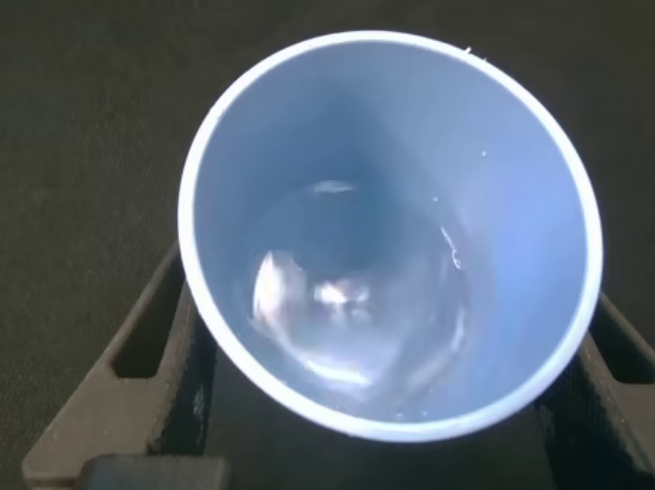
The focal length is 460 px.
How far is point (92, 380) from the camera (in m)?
0.077
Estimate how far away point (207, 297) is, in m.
0.073
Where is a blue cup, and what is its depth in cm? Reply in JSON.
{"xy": [388, 217], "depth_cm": 13.3}
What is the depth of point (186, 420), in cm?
8.3
